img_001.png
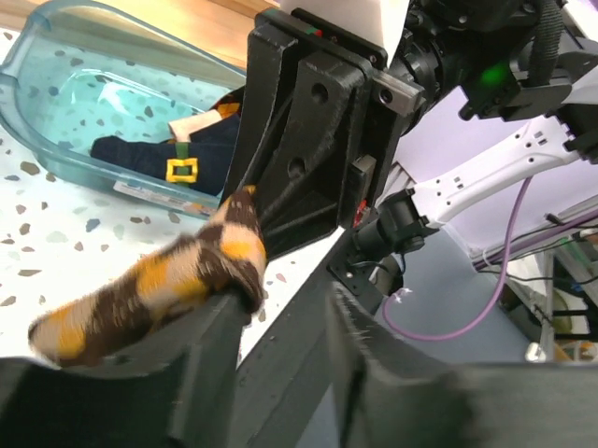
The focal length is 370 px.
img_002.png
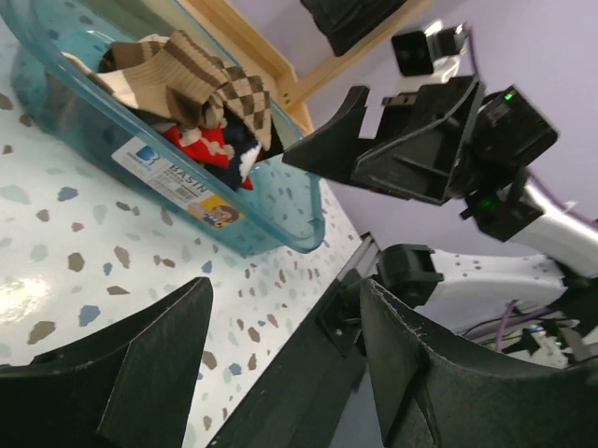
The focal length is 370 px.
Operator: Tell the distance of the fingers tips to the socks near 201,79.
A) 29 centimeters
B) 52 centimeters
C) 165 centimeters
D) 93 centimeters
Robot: A) 29 centimeters
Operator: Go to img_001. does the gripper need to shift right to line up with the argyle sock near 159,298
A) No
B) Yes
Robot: A) No
